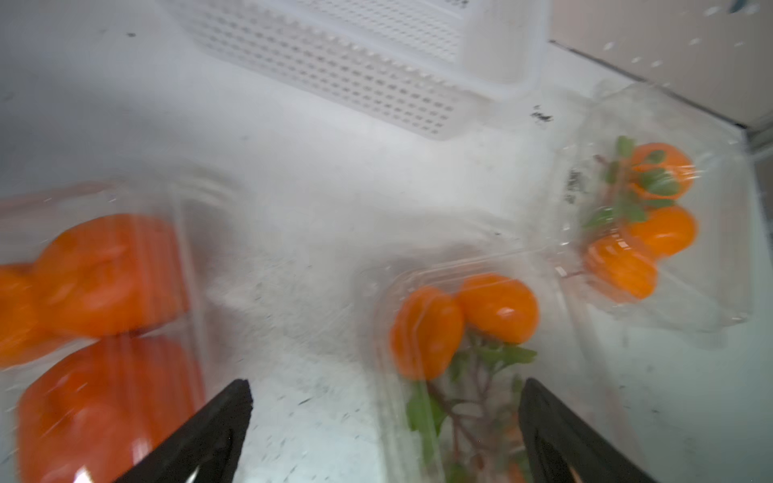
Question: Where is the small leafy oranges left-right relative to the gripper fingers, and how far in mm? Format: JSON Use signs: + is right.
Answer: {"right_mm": 81}

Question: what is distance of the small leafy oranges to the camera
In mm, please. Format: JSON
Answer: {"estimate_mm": 197}

